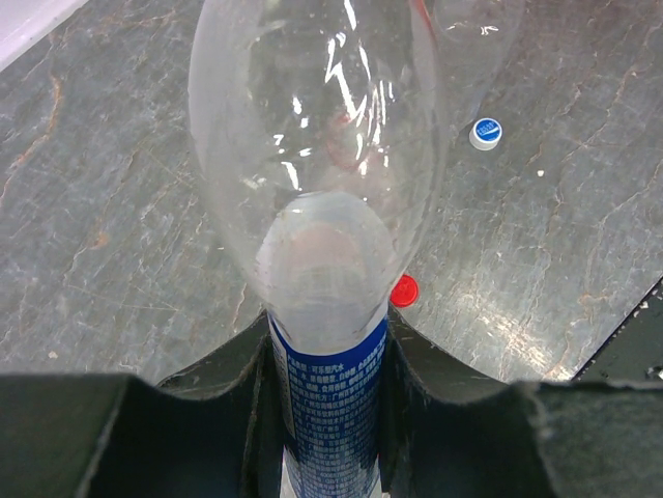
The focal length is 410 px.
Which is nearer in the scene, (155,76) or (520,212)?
(520,212)

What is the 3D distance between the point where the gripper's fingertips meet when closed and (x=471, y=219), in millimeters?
301

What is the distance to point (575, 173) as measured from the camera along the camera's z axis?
0.414 m

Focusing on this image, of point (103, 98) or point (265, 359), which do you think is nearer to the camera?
point (265, 359)

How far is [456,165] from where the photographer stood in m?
0.425

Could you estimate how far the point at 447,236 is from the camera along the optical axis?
41.0cm

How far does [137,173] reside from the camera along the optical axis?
45.0 cm

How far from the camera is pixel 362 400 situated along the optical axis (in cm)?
7.7

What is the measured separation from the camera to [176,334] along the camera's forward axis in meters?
0.407

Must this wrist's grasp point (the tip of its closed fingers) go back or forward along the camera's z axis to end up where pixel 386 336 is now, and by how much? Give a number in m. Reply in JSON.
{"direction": "back", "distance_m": 0.042}

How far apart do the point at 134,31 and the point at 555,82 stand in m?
0.499

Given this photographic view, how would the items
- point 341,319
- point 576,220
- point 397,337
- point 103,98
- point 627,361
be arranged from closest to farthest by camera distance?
point 341,319
point 397,337
point 627,361
point 576,220
point 103,98

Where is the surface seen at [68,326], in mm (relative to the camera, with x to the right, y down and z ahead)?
(-279, 79, 417)

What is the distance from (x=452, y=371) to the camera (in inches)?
3.24

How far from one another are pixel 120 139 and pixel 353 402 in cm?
47.1

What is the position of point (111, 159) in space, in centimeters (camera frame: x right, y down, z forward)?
(-25.7, -10.3, 45.7)

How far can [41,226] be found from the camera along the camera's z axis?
1.457 ft

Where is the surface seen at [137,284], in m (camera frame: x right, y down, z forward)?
(-0.209, 0.036, 0.422)

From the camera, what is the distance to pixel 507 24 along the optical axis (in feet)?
1.505

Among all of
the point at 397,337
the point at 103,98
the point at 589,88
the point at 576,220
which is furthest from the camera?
the point at 103,98

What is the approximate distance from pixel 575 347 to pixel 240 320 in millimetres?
322

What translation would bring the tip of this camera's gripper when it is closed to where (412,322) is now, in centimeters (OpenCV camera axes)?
(7.5, 5.0, 24.5)

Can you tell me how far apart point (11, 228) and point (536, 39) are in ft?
2.043

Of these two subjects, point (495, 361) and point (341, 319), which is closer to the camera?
point (341, 319)

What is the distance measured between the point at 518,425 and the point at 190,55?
0.545 metres

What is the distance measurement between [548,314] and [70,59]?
614 millimetres

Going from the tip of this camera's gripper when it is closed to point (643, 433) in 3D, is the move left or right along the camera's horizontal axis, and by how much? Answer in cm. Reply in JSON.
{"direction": "right", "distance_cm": 2.6}
